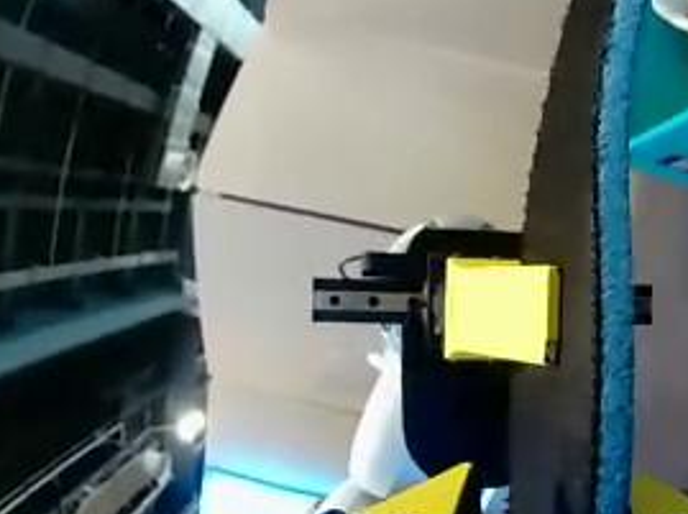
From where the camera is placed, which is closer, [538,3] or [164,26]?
[538,3]

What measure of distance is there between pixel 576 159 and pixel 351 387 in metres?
1.93

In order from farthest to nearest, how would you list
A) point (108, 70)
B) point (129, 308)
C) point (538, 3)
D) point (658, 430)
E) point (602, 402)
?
point (129, 308)
point (108, 70)
point (538, 3)
point (658, 430)
point (602, 402)

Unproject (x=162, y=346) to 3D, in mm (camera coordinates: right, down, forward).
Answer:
(-2422, 1084, 6674)

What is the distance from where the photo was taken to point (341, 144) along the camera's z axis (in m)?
1.69

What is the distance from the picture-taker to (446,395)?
21.3 cm

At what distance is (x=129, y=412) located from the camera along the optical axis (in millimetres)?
6093

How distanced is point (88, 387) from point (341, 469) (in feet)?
14.82

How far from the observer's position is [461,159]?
1642mm

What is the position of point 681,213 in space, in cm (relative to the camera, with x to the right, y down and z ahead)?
(44.5, -6.3, 61.5)

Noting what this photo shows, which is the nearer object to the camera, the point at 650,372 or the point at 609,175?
the point at 609,175

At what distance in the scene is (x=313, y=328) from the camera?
6.090 ft

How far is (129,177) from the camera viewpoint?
19.151 feet

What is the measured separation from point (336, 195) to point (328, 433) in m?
0.92

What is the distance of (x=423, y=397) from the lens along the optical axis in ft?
0.70

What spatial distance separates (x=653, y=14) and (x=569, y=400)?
2.322 feet

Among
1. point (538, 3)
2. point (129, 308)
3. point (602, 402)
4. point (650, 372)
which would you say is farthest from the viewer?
point (129, 308)

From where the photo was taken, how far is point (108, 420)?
5.73 metres

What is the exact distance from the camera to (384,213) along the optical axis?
1.64 meters

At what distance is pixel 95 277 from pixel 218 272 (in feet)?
14.80

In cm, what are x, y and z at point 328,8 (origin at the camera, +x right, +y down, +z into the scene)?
(-10.8, -84.9, 175.9)

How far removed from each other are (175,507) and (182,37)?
18.850 feet

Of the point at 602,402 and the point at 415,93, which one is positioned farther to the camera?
the point at 415,93
